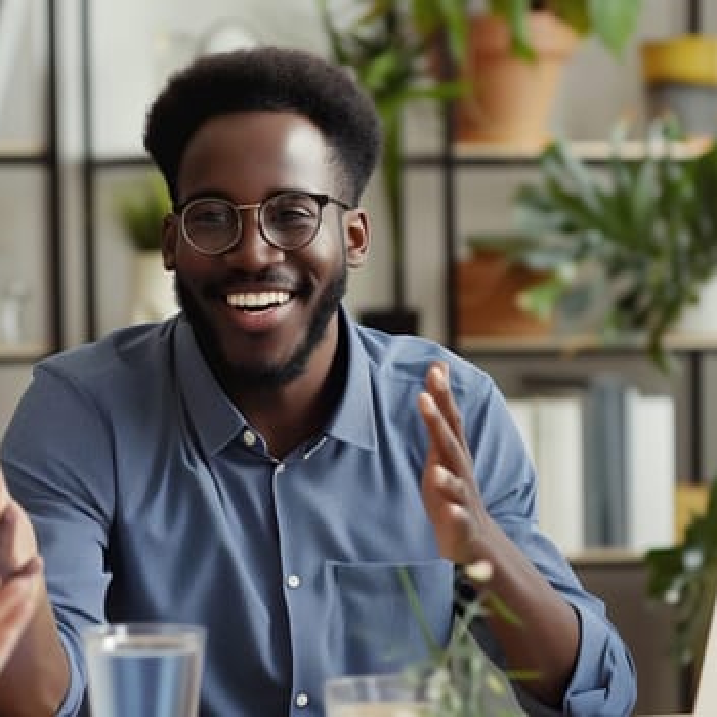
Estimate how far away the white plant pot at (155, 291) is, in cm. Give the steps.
Endpoints: (155, 251), (155, 321)
Real size ≈ 13.5 cm
Size in pixels = 321 - 251 = 70 px
Focal length ≈ 2110 px
Depth = focal length × real size / size in pixels = 2110 × 13.5 / 70 = 406.9 cm
